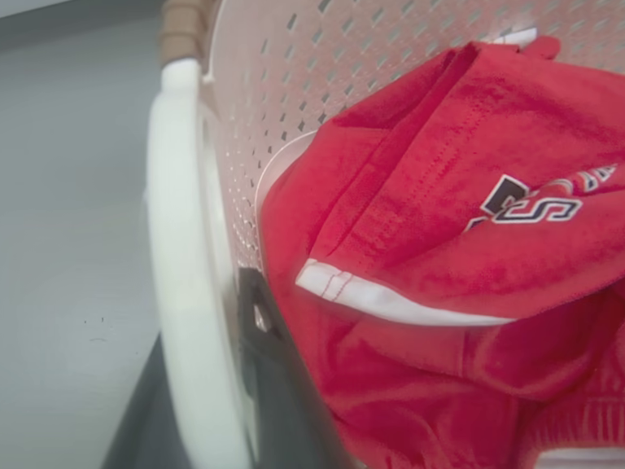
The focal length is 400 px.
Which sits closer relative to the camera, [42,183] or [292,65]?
[292,65]

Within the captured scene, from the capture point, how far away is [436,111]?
0.18 metres

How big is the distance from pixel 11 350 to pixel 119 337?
0.204ft

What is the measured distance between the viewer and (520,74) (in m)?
0.17

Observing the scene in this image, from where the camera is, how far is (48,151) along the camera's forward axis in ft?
0.68

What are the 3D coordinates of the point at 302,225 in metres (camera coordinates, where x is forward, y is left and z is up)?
(0.197, 0.005, 0.004)

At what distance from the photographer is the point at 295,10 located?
138 millimetres

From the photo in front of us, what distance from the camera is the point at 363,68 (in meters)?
0.19

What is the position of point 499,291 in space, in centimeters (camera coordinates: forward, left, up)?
(16.8, -7.0, -2.2)

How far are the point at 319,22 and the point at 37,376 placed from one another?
0.23 metres

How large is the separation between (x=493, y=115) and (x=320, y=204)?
79mm

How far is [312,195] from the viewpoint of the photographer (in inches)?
7.94

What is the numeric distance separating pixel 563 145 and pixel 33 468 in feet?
0.99

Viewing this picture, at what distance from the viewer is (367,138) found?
0.20 m

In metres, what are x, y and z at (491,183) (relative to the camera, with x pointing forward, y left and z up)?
(0.182, -0.072, 0.021)

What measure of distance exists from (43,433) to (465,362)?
0.716ft

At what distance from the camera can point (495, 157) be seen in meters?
0.18

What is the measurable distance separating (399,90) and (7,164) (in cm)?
21.7

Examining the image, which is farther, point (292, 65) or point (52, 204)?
point (52, 204)

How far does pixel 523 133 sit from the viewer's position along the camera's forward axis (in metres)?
0.18
